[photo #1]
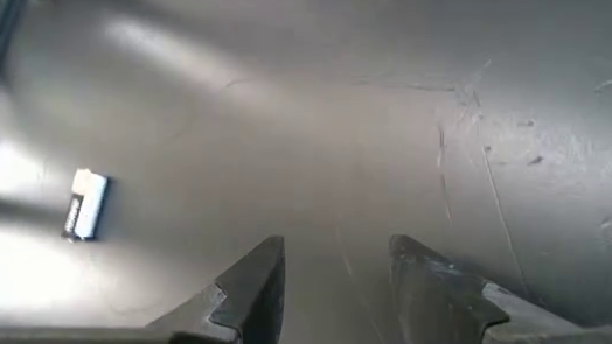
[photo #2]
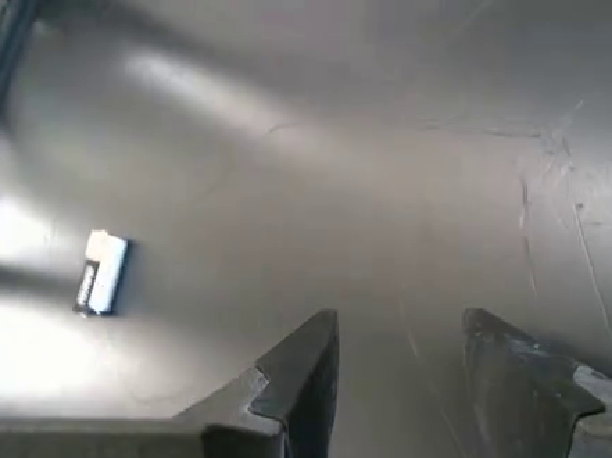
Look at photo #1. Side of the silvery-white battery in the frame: left.
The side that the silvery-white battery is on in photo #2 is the left.
